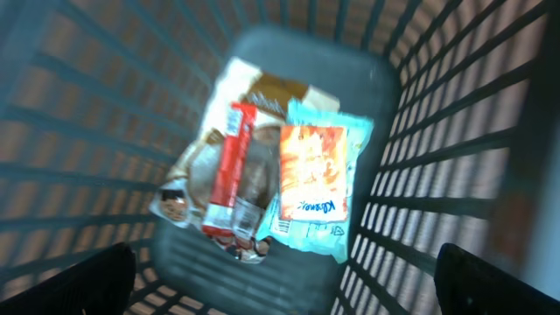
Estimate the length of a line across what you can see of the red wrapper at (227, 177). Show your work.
Physical span ≈ 15.8 cm
Edges: (216, 235), (242, 103)
Span in pixels = √((242 - 216)² + (235 - 103)²) = 135 px
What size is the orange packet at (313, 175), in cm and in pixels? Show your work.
Physical span ≈ 7.4 cm
Edges: (313, 126), (314, 220)
Span in pixels = √((314 - 313)² + (220 - 126)²) = 94 px
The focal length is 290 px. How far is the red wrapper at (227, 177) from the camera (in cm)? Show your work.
Distance from the camera = focal length × physical span / span in pixels = 290 × 15.8 / 135 = 33.9 cm
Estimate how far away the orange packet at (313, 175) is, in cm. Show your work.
Distance from the camera = focal length × physical span / span in pixels = 290 × 7.4 / 94 = 22.8 cm
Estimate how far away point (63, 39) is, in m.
0.18
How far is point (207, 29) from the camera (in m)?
0.32
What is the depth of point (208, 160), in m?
0.35
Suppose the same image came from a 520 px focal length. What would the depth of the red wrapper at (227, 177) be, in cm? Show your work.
Distance from the camera = focal length × physical span / span in pixels = 520 × 15.8 / 135 = 60.9 cm
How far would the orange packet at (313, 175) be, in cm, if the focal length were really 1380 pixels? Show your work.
Distance from the camera = focal length × physical span / span in pixels = 1380 × 7.4 / 94 = 108.6 cm
